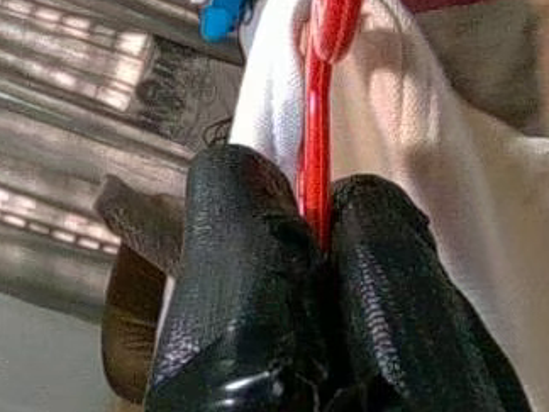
Operator: Give the depth of pixel (280, 192) relative to the camera. A rough figure will do. Spell it out.
Robot: Eight centimetres.
Operator: is pixel (544, 78) closer than 13 centimetres to the camera
Robot: Nope.
Operator: What's the distance between pixel (544, 78) and pixel (305, 246)? A rough figure will do. Spell it out.
Robot: Sixteen centimetres.
Operator: Give me the range from the camera to pixel (507, 24). A rough figure will do. Spell it out.
Robot: Twenty-one centimetres.
